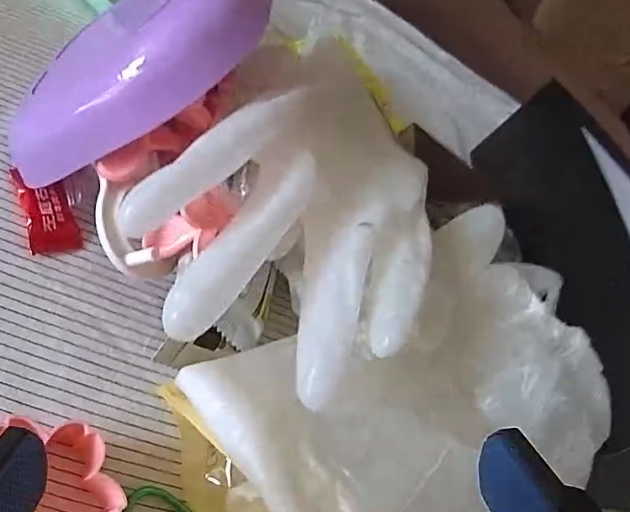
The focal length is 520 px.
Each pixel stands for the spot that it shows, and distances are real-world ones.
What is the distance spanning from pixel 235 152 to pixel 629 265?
0.869 ft

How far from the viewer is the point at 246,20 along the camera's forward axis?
0.545 feet

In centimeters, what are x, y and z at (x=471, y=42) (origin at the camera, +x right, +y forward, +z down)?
(34.5, 101.5, -45.9)

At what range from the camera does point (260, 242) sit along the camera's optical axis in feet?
0.48

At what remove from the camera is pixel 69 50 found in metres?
0.21

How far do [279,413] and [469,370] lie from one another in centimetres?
9.1

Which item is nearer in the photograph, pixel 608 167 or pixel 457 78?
pixel 608 167

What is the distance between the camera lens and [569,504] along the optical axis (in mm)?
76

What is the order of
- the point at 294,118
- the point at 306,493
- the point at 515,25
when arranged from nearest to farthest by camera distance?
the point at 306,493 < the point at 294,118 < the point at 515,25

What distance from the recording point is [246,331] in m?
0.20

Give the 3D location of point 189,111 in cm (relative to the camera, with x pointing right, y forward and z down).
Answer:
(-4.5, 18.0, -5.3)

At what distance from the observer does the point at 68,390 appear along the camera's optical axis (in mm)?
171

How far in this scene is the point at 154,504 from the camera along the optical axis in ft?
0.55

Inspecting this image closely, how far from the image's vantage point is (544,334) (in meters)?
0.22

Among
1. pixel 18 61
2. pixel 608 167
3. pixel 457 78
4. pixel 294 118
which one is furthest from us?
pixel 457 78

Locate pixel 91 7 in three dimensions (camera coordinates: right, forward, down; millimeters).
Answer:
(-145, 294, -169)

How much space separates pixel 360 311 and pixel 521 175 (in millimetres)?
320

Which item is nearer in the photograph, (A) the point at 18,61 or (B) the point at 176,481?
(B) the point at 176,481

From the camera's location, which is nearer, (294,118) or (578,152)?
(294,118)

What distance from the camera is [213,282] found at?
14.2 centimetres

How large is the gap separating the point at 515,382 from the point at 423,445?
5.9 centimetres

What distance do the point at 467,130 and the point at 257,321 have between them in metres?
0.41

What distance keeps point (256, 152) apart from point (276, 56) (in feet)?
0.37
